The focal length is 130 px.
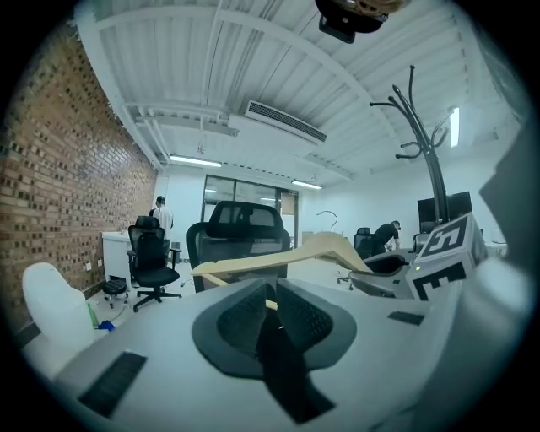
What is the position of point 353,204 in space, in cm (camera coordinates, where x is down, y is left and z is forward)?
(-45.3, -437.9, 601.8)

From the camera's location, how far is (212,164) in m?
4.441

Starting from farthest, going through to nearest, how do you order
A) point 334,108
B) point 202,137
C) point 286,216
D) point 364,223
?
point 286,216
point 364,223
point 202,137
point 334,108

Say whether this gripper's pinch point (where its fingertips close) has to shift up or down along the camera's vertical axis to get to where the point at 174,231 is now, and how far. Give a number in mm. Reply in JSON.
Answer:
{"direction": "down", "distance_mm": 790}

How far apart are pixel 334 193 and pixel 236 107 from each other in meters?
6.690

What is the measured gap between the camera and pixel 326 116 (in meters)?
2.673

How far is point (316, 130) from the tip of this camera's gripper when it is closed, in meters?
3.738

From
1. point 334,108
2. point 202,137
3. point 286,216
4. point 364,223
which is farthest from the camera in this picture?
point 286,216

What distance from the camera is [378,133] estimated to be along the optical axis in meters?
2.807

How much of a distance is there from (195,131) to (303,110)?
310.8 cm

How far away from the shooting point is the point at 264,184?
7366mm

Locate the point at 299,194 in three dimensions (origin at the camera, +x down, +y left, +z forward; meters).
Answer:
(-1.241, -1.928, 8.246)

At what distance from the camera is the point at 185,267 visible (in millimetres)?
4241

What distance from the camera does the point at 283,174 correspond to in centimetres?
674.8

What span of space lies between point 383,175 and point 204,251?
7213mm

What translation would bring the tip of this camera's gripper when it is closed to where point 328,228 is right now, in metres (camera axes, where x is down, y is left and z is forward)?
(0.851, -3.512, 7.109)

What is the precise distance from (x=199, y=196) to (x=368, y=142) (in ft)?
23.962

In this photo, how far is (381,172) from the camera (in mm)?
4728

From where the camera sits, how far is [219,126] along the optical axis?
3203mm

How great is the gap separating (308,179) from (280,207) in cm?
235.4

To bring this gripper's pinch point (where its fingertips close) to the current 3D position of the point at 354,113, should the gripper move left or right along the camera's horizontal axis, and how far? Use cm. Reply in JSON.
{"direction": "right", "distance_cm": 213.4}

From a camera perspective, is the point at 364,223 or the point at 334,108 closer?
the point at 334,108

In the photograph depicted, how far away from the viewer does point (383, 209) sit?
4630 millimetres

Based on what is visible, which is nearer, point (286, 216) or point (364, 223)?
point (364, 223)

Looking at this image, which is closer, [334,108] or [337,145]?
[334,108]

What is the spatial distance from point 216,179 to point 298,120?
16.676ft

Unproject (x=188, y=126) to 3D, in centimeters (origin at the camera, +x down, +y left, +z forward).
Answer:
(-245.7, 228.9, 281.6)
